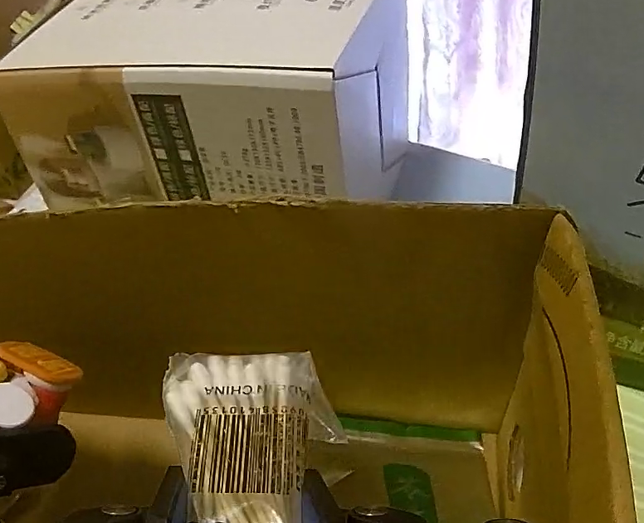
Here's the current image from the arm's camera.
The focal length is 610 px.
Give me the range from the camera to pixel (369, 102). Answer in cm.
Depth: 26.2 centimeters.
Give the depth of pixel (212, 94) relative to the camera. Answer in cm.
Roughly 23.6 centimeters.
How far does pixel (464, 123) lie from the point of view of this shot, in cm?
128.1 centimeters from the camera.
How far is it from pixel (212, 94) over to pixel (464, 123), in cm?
About 112.6 centimeters, straight-line.
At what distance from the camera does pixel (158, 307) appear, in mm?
Depth: 206 millimeters.
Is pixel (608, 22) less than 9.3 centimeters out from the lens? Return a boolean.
False
